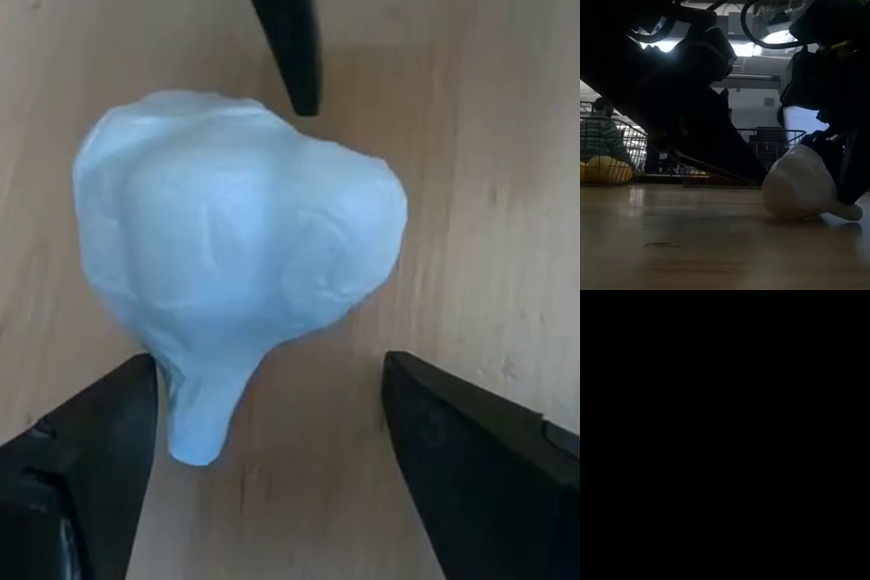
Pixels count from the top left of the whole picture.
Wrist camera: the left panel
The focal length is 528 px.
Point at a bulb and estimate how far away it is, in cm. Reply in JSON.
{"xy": [229, 255], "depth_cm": 7.6}
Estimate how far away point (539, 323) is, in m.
0.102
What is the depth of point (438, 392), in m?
0.084
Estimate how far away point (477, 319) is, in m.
0.106
